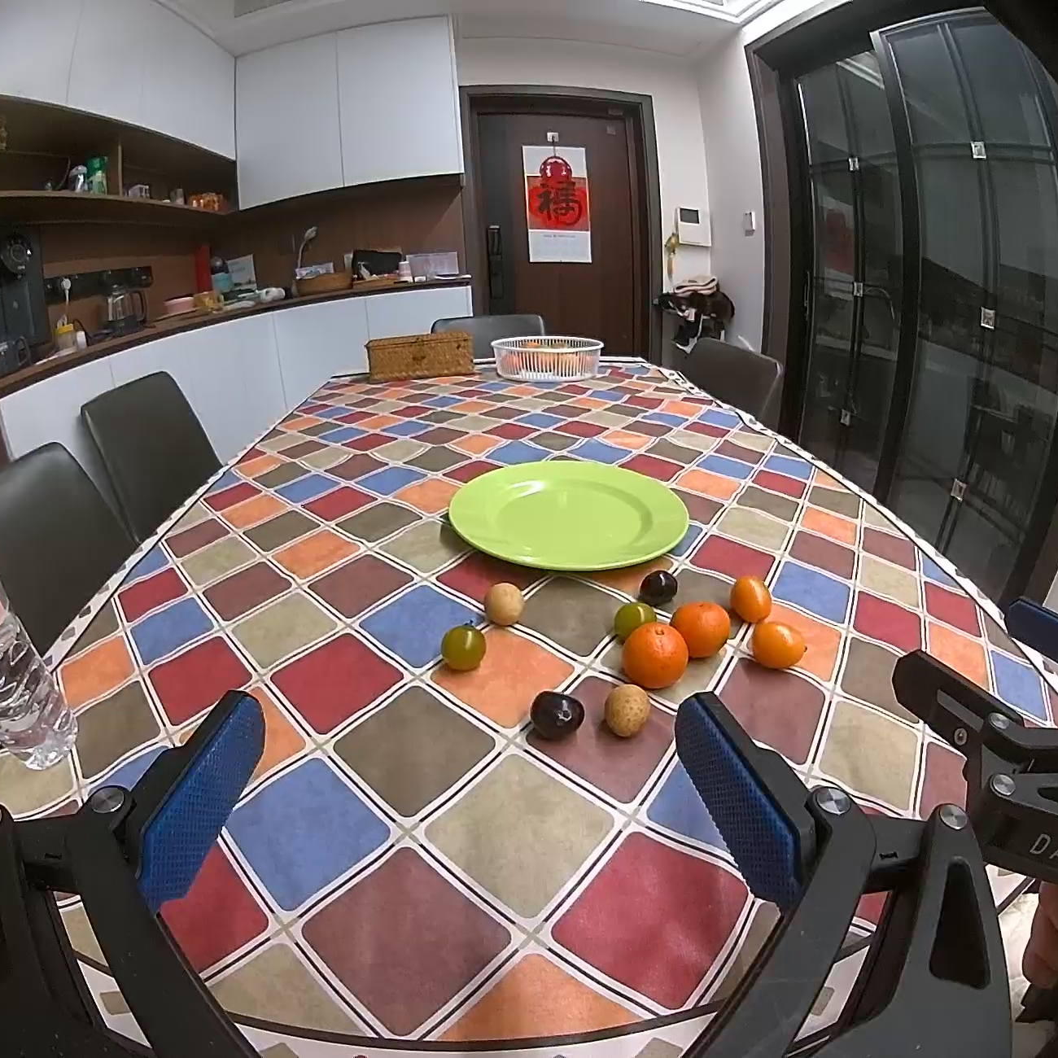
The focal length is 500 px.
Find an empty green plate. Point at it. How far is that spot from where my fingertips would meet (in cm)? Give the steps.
Where the fingertips would meet: pixel (469, 683), depth ≈ 13.1 cm
Empty green plate: pixel (570, 516), depth ≈ 46.7 cm
Ahead = object depth − fingertip depth = 46.7 − 13.1 = 33.6 cm
Right of the fingertips ≈ 9.5 cm
Down from the fingertips ≈ -7.0 cm
Straight-line distance = √(ahead² + right² + down²) = √(33.6² + 9.5² + (-7.0)²) = 35.6 cm
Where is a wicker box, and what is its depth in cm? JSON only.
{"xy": [419, 358], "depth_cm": 112.5}
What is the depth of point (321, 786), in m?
0.234
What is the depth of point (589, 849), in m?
0.196
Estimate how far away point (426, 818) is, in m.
0.217
